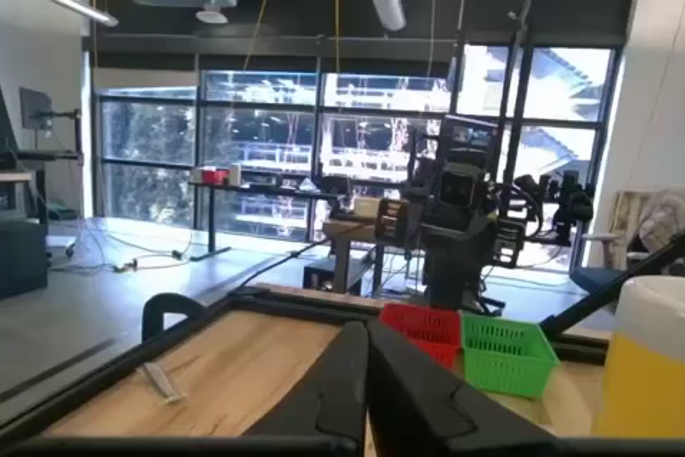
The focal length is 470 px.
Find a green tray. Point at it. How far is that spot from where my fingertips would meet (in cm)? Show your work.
Where the fingertips would meet: at (372, 343), depth ≈ 11.0 cm
Green tray: at (509, 357), depth ≈ 56.4 cm
Forward = object depth - fingertip depth = 56.4 - 11.0 = 45.4 cm
Right of the fingertips ≈ 20.9 cm
Down from the fingertips ≈ 9.7 cm
Total distance = sqrt(forward^2 + right^2 + down^2) = sqrt(45.4^2 + 20.9^2 + 9.7^2) = 50.9 cm
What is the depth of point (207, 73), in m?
5.079
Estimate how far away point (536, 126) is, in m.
4.440
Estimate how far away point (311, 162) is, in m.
4.953
